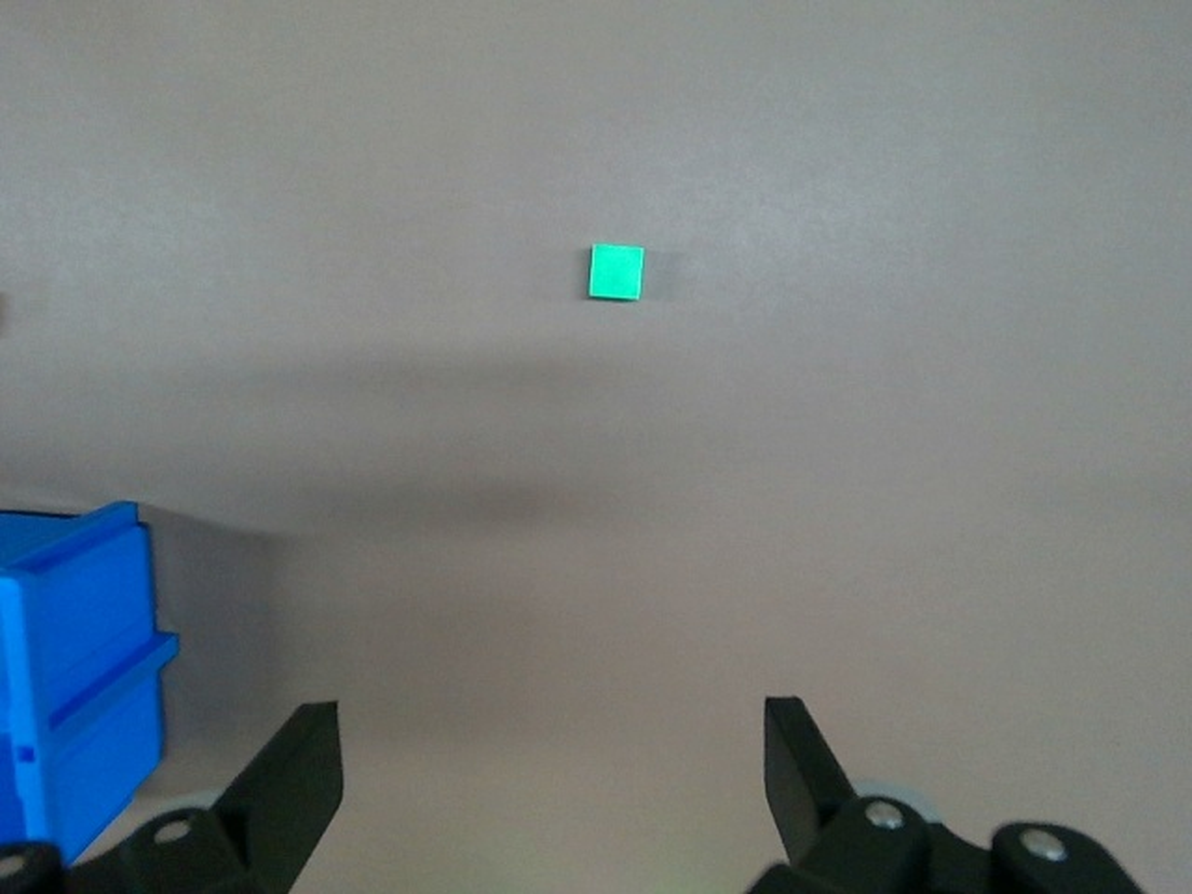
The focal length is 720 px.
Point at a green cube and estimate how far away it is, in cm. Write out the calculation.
Location: (619, 272)
Edges: (587, 270), (644, 274)
Size in the image = sqrt((644 - 587)^2 + (274 - 270)^2) = 57 px
Actual size: about 4.0 cm
Distance from the camera = focal length * actual size / size in the image = 720 * 4.0 / 57 = 50.5 cm
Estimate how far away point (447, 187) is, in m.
0.515
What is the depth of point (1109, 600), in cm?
55.6
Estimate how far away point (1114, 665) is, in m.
0.568
